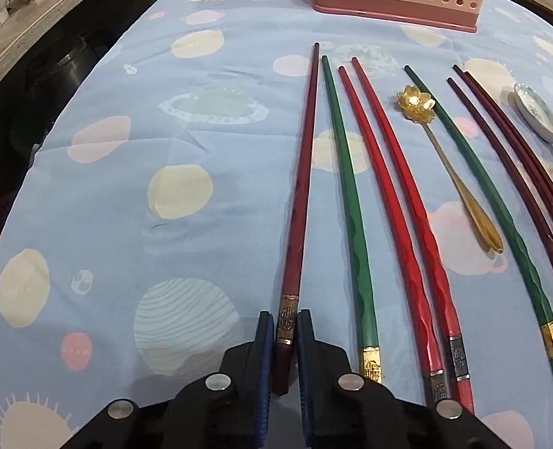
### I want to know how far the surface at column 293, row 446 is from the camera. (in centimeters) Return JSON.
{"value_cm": 10.2}

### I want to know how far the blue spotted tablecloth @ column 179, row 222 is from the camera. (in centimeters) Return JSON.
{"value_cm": 15.2}

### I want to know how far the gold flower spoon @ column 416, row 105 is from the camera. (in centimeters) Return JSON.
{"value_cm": 18.1}

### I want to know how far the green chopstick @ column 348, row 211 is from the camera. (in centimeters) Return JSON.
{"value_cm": 15.1}

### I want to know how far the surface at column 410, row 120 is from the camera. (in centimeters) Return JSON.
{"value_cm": 18.4}

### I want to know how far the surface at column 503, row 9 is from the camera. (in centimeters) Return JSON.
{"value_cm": 33.1}

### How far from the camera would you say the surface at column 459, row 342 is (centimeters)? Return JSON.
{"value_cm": 11.5}

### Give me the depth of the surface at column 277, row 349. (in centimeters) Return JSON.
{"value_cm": 12.1}

